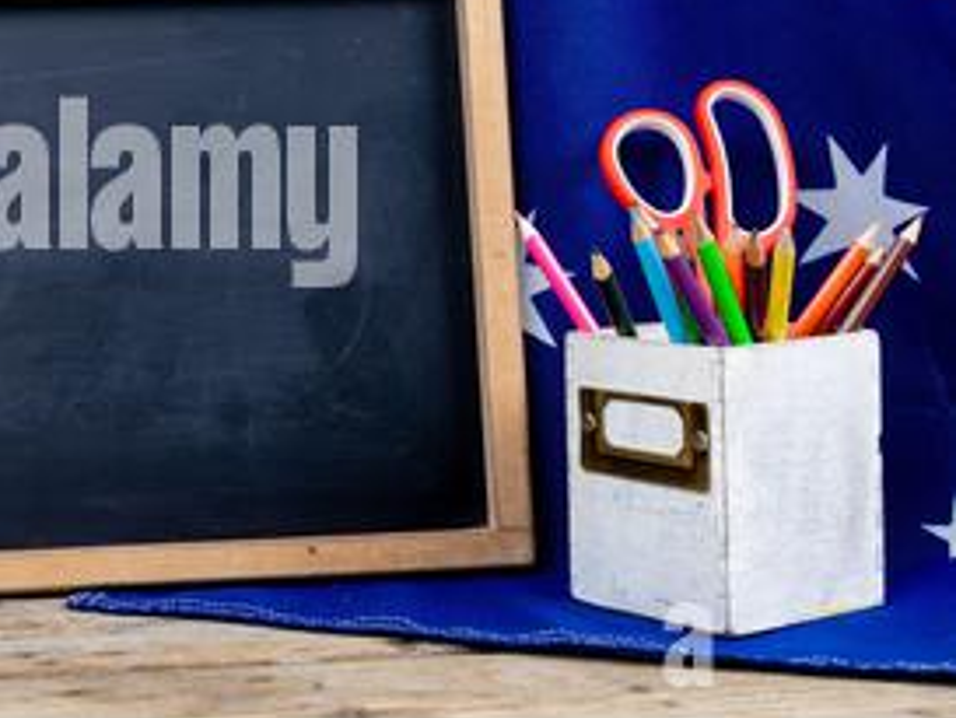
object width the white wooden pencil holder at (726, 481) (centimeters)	9
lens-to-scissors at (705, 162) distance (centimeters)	98
